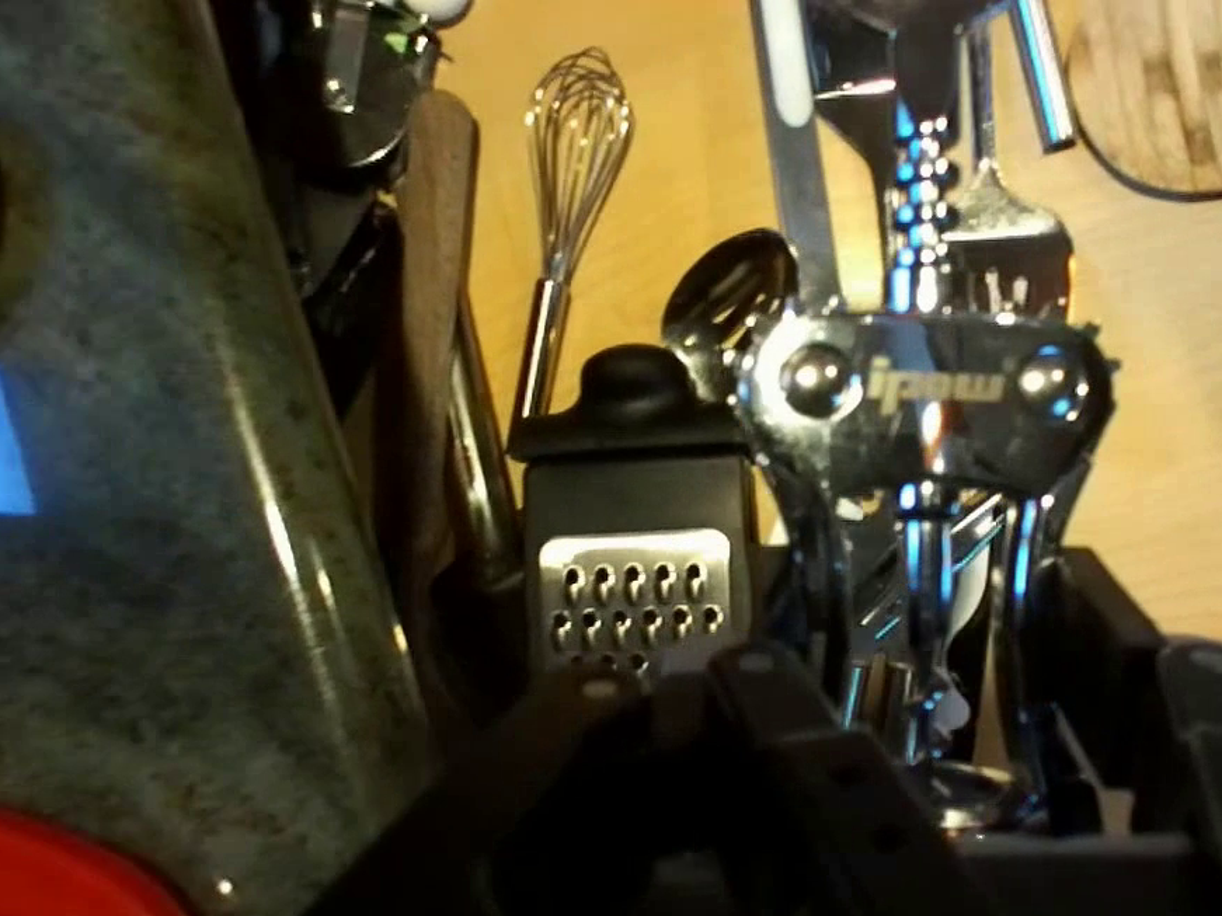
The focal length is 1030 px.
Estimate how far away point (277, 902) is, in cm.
26.9
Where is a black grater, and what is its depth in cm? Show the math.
Pixel: (639, 479)
Edge pixels: (525, 523), (752, 502)
Apparent size = sqrt((752 - 525)**2 + (523 - 502)**2) = 228 px
Real size ~ 8.5 cm
Distance from the camera = focal length * real size / apparent size = 1030 * 8.5 / 228 = 38.4 cm
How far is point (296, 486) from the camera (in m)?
0.279
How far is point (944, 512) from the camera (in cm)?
15.3
